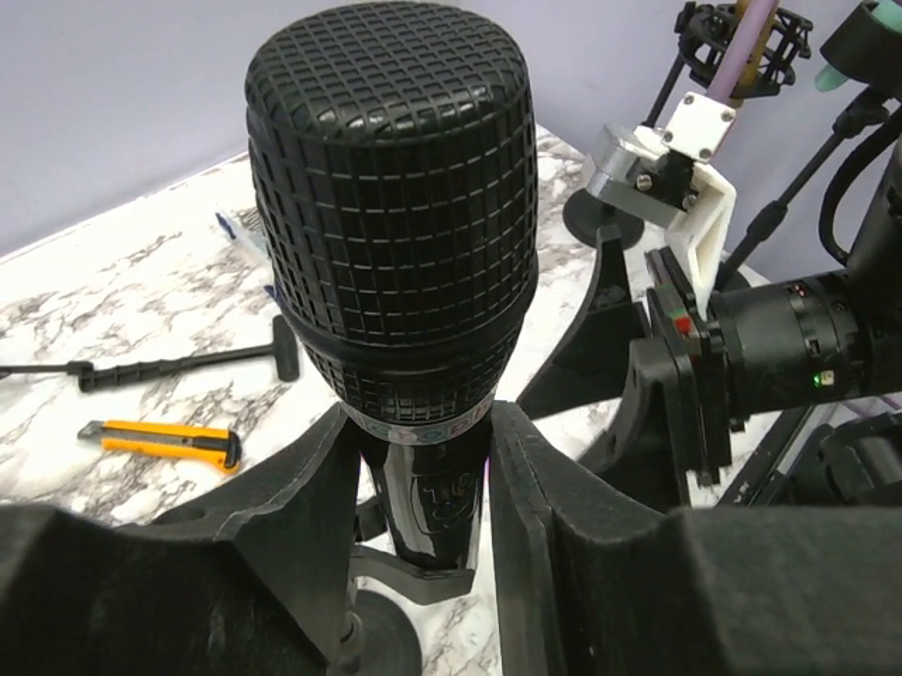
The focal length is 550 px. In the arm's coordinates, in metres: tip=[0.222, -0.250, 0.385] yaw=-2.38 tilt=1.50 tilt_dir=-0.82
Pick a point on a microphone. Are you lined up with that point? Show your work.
Microphone: pixel (392, 126)
Going straight down, the gripper lands at: (431, 414)
Offset right in the image ≈ -0.012 m
Offset up in the image ≈ -0.013 m (measured parallel to the ground, though from here the point appears above the landing spot)
Image right, in the arm's axes = (cos(yaw), sin(yaw)) = (cos(-2.38), sin(-2.38)) = (-0.724, -0.690)
Image up, in the arm's axes = (-sin(yaw), cos(yaw)) = (0.690, -0.724)
Move = offset right * image right + offset up * image up = -0.012 * (-0.724, -0.690) + (-0.013) * (0.690, -0.724) = (0.000, 0.018) m
New position = tip + move = (0.222, -0.250) + (0.000, 0.018) = (0.222, -0.232) m
Distance to move = sqrt(0.000^2 + 0.018^2) = 0.018 m
Lined up (within 0.02 m)? 0.018 < 0.02, so yes
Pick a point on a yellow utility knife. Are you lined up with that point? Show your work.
Yellow utility knife: pixel (217, 447)
Going straight down, the gripper lands at: (431, 414)
Offset right in the image ≈ -0.165 m
Offset up in the image ≈ 0.141 m (measured parallel to the ground, though from here the point appears below the landing spot)
Image right, in the arm's axes = (cos(yaw), sin(yaw)) = (cos(-2.38), sin(-2.38)) = (-0.724, -0.690)
Image up, in the arm's axes = (-sin(yaw), cos(yaw)) = (0.690, -0.724)
Move = offset right * image right + offset up * image up = -0.165 * (-0.724, -0.690) + 0.141 * (0.690, -0.724) = (0.217, 0.012) m
New position = tip + move = (0.222, -0.250) + (0.217, 0.012) = (0.439, -0.238) m
Distance to move = sqrt(0.217^2 + 0.012^2) = 0.217 m
Lined up (within 0.02 m)? 0.217 >= 0.02, so no
